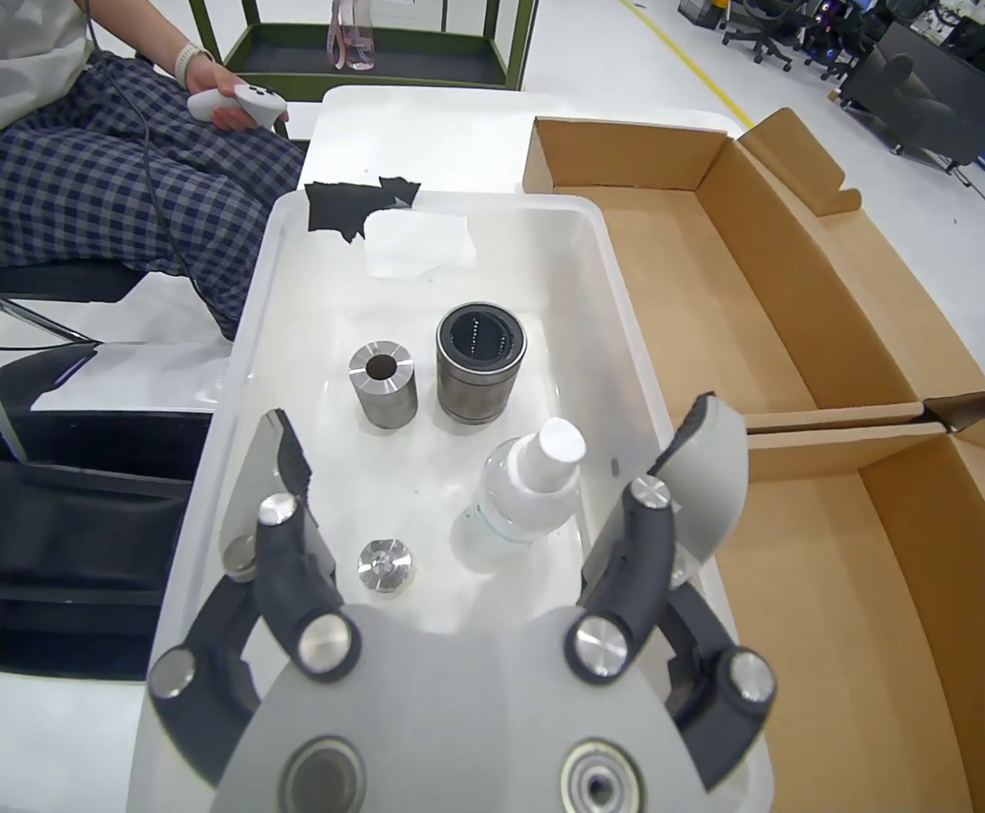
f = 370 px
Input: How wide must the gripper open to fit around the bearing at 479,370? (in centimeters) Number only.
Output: 4.7
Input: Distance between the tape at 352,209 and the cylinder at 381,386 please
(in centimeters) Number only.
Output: 11.1
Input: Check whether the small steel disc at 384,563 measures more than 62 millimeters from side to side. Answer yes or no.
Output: No
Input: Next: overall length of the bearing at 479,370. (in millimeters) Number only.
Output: 78
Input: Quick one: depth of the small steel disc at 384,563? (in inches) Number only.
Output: 6.9
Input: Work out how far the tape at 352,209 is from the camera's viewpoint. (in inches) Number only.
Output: 8.7
